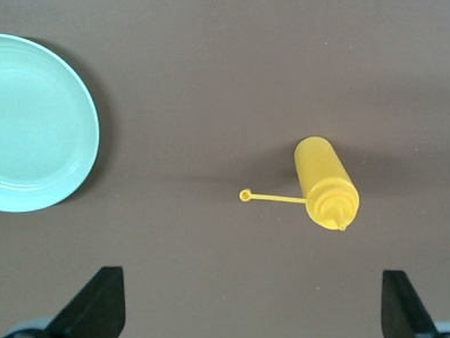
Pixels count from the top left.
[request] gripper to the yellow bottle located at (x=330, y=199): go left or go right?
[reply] right
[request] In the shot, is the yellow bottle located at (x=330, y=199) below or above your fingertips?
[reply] above
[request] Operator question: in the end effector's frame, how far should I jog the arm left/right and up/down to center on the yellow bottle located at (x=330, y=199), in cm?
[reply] right: 5.0, down: 3.3
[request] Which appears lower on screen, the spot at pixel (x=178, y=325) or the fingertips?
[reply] the spot at pixel (x=178, y=325)
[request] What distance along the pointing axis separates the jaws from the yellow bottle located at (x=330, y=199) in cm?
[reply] 20.8
